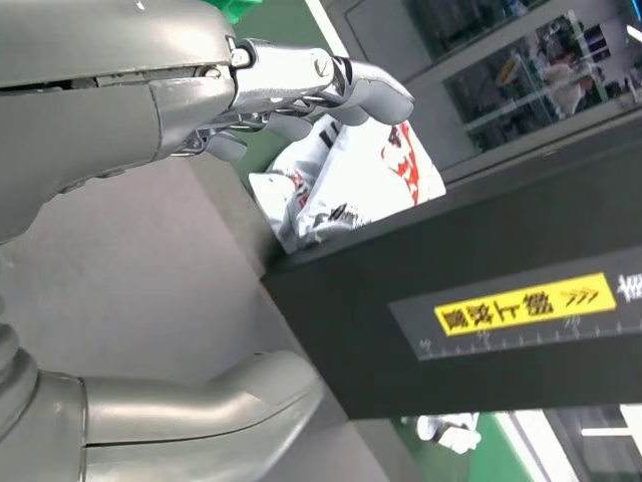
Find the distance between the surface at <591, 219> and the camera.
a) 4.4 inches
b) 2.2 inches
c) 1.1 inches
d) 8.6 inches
d
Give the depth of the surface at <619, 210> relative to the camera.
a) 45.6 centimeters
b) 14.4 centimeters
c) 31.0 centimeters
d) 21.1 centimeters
d
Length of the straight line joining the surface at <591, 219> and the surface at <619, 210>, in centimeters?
1.1 centimeters.
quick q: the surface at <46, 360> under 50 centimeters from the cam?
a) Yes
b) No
a
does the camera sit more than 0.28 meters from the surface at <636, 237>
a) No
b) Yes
a
